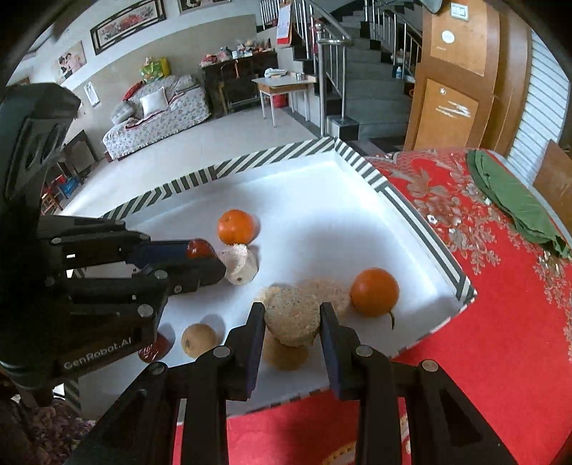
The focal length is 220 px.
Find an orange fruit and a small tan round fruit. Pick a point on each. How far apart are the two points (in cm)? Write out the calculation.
Orange fruit: pixel (237, 228), depth ≈ 17.4 cm
Small tan round fruit: pixel (199, 338), depth ≈ 12.7 cm
Offset across the image ≈ 7.7 cm
Depth offset = 17.4 - 12.7 = 4.7 cm
Distance = √(offset across the image² + depth offset²) = √(7.7² + 4.7²) = 9.0 cm
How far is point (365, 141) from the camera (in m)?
1.806
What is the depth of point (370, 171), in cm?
19.3
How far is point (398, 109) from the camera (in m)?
1.832
